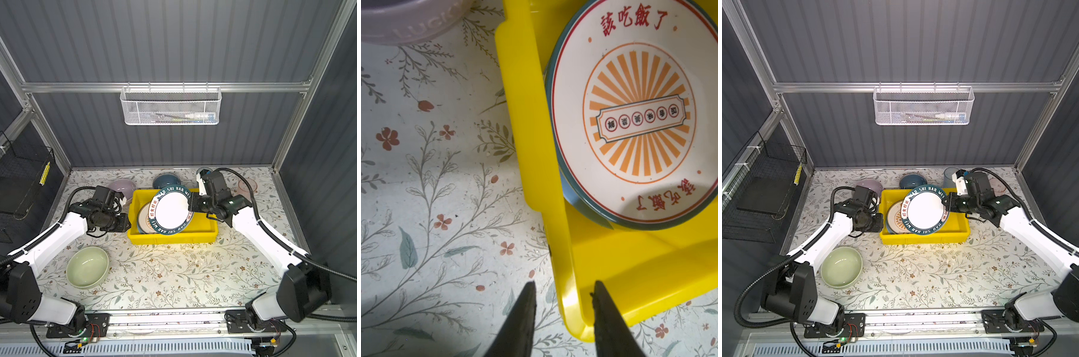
need distance the sunburst plate at x=641, y=118 to point x=569, y=291
I need it in m.
0.159m

Distance of point x=499, y=237 from the lens, in m?
0.200m

Estimate, in the real 3D scene, the distance from point x=411, y=281 to point x=423, y=261. I need it in m.
0.018m

Depth reading at the sunburst plate at x=641, y=118, in m?
0.184m

Find the depth of point x=423, y=261. I need it in m.
0.193m

